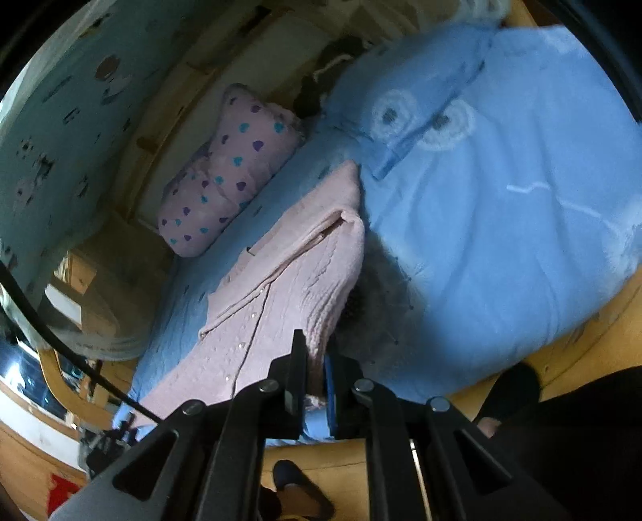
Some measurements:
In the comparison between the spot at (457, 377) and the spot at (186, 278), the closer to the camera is the spot at (457, 377).
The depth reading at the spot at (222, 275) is 75.0cm.
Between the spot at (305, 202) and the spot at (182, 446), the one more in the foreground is the spot at (182, 446).
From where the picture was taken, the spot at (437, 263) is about 21.1cm away.
